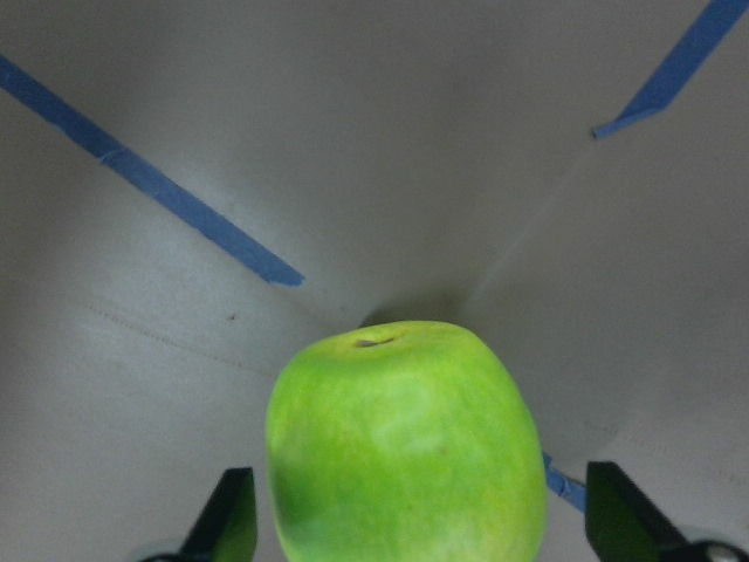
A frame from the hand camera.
What's the hand-relative offset to the green apple?
a) left: 0.5 centimetres, up: 2.2 centimetres, back: 3.1 centimetres
b) left: 0.5 centimetres, down: 2.2 centimetres, back: 3.1 centimetres
a
